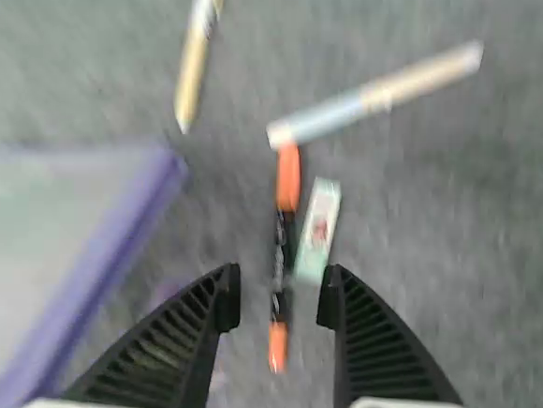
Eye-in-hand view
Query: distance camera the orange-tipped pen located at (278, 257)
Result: 0.261m
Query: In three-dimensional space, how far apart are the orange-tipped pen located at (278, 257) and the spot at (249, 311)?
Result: 0.039m
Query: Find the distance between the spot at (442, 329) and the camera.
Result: 0.251m
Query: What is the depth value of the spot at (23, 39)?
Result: 0.305m
